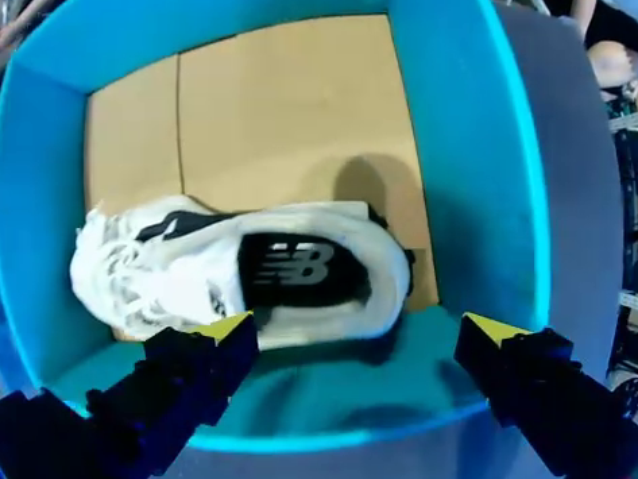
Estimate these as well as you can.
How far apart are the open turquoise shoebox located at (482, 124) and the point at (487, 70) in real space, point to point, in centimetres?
2.9 cm

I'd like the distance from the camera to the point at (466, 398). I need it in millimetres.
110 mm

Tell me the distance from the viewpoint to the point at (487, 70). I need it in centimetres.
9.8 cm

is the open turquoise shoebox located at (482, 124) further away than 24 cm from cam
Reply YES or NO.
NO

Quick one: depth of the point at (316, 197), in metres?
0.230 m

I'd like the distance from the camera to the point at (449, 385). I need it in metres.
0.126 m

